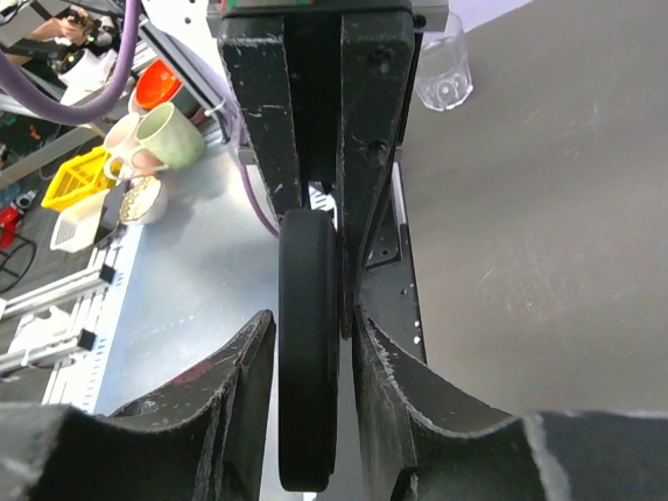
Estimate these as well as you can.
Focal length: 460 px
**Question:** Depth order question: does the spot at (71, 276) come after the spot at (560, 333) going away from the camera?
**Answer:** yes

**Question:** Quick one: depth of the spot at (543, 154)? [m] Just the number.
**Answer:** 0.491

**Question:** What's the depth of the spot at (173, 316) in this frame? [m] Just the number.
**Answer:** 0.636

